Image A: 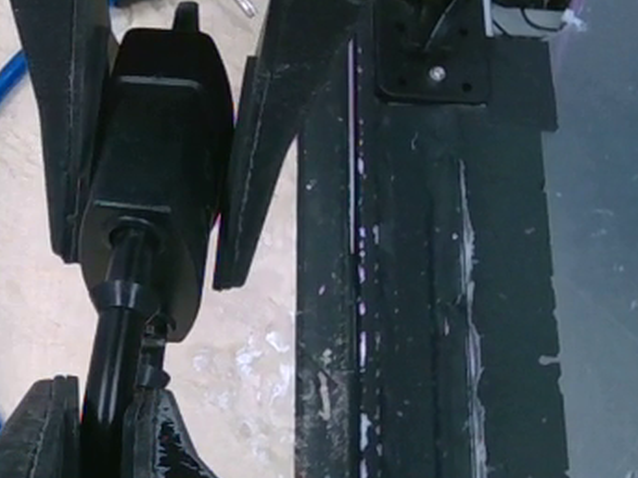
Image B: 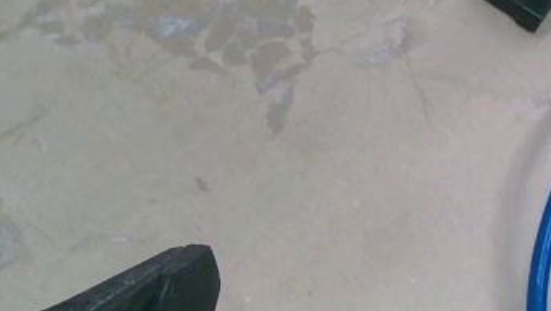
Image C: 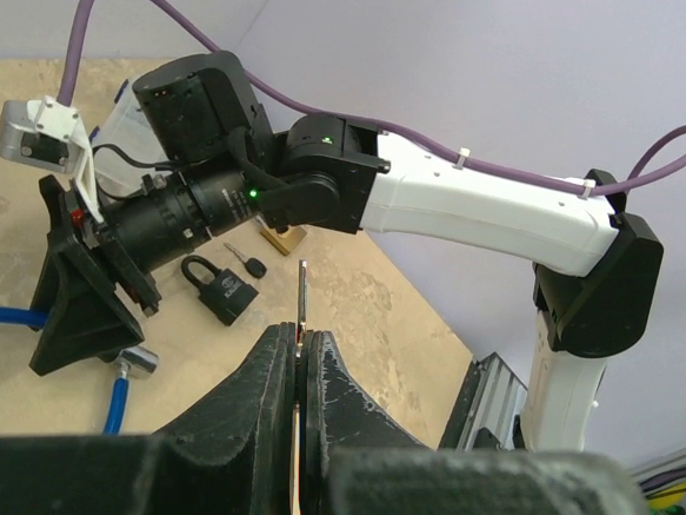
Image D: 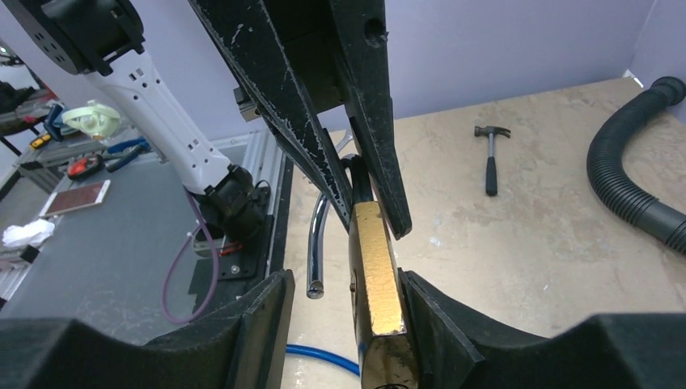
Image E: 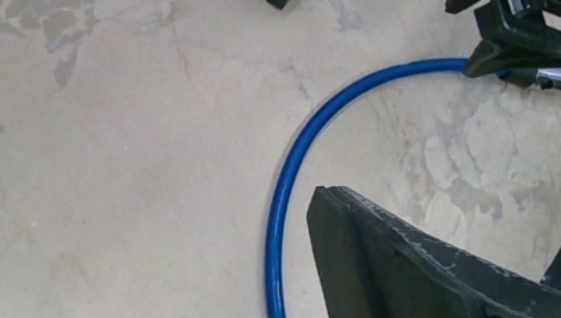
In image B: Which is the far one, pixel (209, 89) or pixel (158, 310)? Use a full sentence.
Measured from the camera, the farther of pixel (209, 89) and pixel (158, 310) is pixel (209, 89).

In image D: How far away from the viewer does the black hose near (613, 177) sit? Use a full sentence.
The range from the camera to the black hose near (613, 177) is 20.2 in.

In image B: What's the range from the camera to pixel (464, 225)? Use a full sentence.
Pixel (464, 225) lies at roughly 16.7 in from the camera.

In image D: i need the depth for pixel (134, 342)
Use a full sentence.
Pixel (134, 342) appears at a camera distance of 21.1 in.

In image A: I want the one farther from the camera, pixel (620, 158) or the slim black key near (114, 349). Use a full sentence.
Comparing pixel (620, 158) with the slim black key near (114, 349), the object at greater depth is pixel (620, 158).

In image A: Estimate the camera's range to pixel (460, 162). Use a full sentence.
The camera sees pixel (460, 162) at a depth of 20.2 in.

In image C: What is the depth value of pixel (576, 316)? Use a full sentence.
The estimated depth of pixel (576, 316) from the camera is 15.7 in.

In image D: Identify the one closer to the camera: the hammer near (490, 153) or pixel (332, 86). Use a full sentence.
Checking the hammer near (490, 153) against pixel (332, 86), the one with less depth is pixel (332, 86).

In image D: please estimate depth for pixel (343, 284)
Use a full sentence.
By my estimate, pixel (343, 284) is 21.1 in from the camera.

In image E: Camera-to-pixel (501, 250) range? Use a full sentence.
The estimated depth of pixel (501, 250) from the camera is 20.2 in.

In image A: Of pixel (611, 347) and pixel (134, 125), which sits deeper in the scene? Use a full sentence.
As for pixel (611, 347) and pixel (134, 125), the farther away is pixel (611, 347).

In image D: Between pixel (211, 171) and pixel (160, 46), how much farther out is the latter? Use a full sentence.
The distance from the camera to pixel (160, 46) minus the distance to pixel (211, 171) comes out to 7.0 in.

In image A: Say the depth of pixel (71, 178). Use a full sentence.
The camera is separated from pixel (71, 178) by 6.4 in.

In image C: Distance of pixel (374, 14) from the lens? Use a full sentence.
Pixel (374, 14) appears at a camera distance of 32.2 in.

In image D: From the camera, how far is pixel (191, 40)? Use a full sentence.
The distance from the camera to pixel (191, 40) is 27.0 in.

